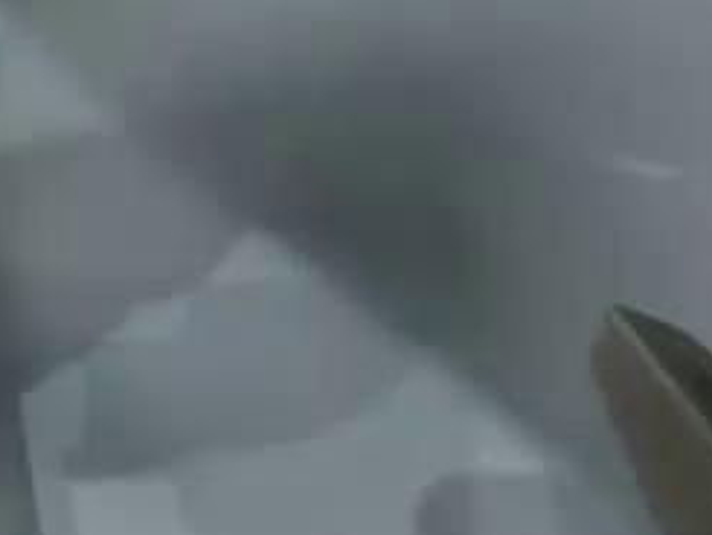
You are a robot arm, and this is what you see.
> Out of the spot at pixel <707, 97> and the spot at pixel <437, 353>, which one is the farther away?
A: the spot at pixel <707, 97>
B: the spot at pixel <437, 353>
A: the spot at pixel <707, 97>
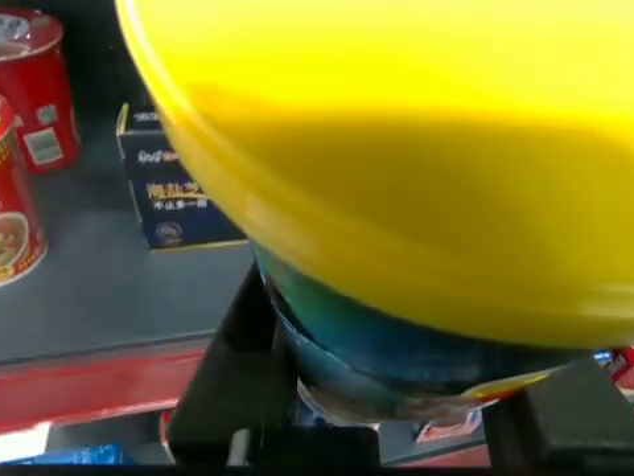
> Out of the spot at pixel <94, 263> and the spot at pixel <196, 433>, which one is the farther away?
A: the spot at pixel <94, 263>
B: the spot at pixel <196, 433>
A: the spot at pixel <94, 263>
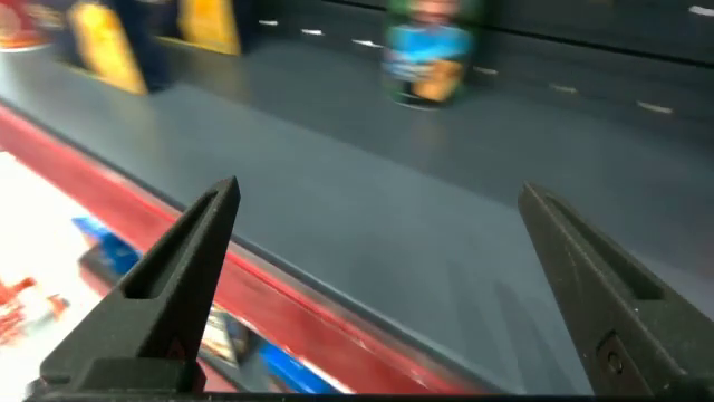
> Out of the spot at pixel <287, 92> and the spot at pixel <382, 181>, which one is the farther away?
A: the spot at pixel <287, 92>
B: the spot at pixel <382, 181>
A: the spot at pixel <287, 92>
